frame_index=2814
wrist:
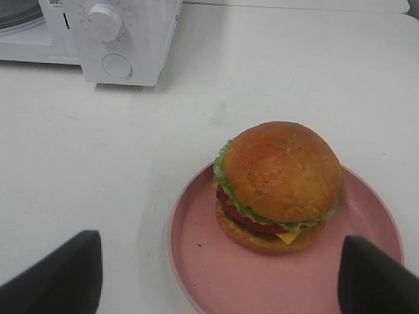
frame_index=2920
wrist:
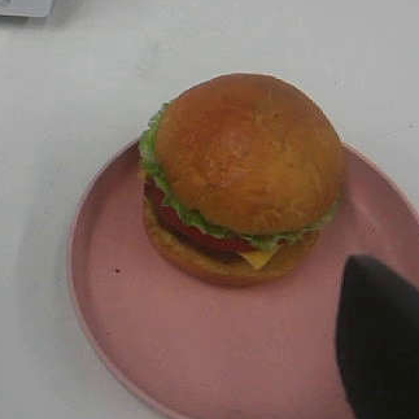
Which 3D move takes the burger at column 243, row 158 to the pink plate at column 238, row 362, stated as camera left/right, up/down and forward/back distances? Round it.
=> Left by 0cm; down by 11cm; forward by 1cm.
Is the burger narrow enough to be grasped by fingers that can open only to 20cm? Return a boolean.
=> True
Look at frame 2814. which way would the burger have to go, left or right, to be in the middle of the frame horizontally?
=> Left.
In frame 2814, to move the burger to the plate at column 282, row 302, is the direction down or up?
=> Down.
